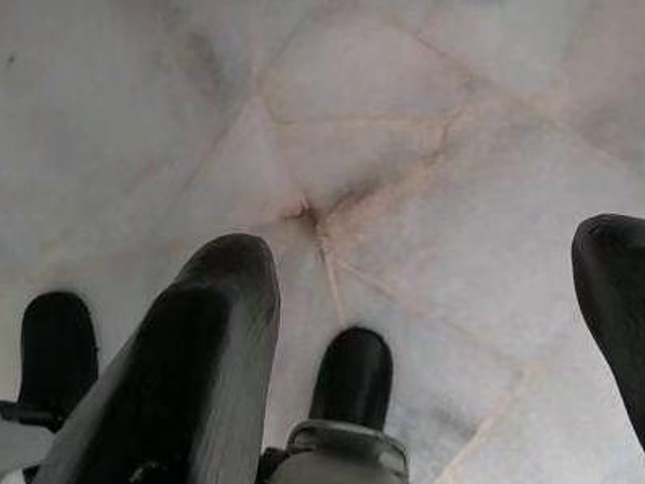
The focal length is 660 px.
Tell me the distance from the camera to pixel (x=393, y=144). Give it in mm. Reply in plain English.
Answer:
In camera coordinates, pixel (x=393, y=144) has a depth of 647 mm.
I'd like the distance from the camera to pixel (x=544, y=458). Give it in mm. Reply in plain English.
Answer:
As far as I can tell, pixel (x=544, y=458) is 620 mm from the camera.
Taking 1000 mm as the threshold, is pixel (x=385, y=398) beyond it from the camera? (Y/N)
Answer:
N
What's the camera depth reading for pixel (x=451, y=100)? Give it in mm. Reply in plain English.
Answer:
From the viewpoint of this photo, pixel (x=451, y=100) is 643 mm away.
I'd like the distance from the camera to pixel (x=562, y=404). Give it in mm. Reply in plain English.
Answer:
Pixel (x=562, y=404) has a depth from the camera of 621 mm.
